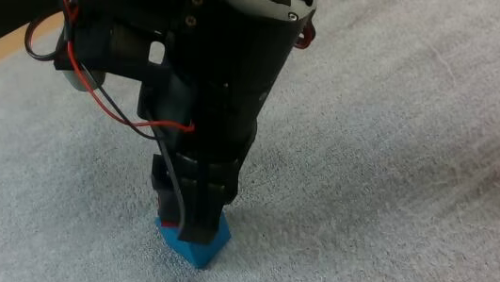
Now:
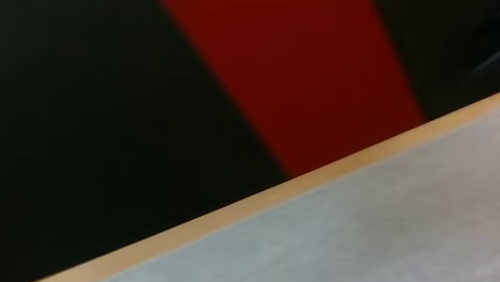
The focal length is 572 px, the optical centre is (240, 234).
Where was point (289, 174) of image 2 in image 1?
out of view
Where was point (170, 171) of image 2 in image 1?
out of view
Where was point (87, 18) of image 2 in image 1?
out of view
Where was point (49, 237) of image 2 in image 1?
out of view
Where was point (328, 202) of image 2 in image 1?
out of view
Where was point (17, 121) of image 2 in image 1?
out of view
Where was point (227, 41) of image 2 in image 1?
out of view
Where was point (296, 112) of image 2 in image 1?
out of view
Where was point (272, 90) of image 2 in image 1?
out of view
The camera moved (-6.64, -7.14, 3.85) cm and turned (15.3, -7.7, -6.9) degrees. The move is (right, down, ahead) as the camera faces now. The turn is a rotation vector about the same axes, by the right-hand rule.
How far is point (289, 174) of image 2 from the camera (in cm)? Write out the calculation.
In image 1: out of view, so can't triangulate
Depth: about 113.5 cm
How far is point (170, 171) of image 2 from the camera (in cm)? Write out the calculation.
In image 1: out of view, so can't triangulate
Depth: about 100.7 cm
